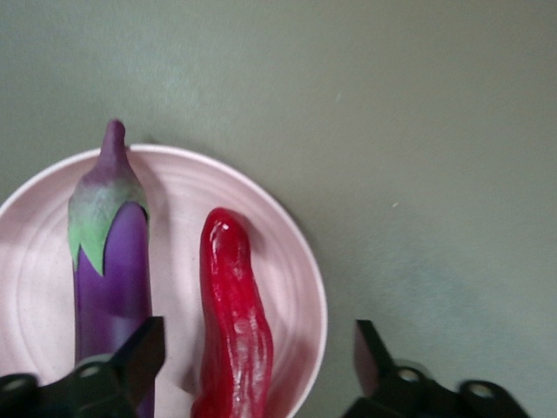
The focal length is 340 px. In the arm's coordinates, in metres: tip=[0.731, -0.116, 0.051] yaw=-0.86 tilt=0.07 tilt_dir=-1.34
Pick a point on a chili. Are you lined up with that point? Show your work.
Chili: at (233, 318)
Where the gripper would land: (260, 327)
Offset right in the picture ≈ -0.013 m
Offset up in the picture ≈ 0.006 m
Picture right, in the arm's axes = (cos(yaw), sin(yaw)) = (cos(-0.86), sin(-0.86)) = (0.652, -0.758)
Picture up, in the arm's axes = (-sin(yaw), cos(yaw)) = (0.758, 0.652)
Move = offset right * picture right + offset up * picture up = -0.013 * (0.652, -0.758) + 0.006 * (0.758, 0.652) = (-0.004, 0.014) m
Goal = tip + move = (0.731, -0.116) + (-0.004, 0.014) = (0.727, -0.102) m
Distance to move = sqrt((-0.004)^2 + 0.014^2) = 0.015 m
Lined up (within 0.02 m)? 0.015 < 0.02, so yes
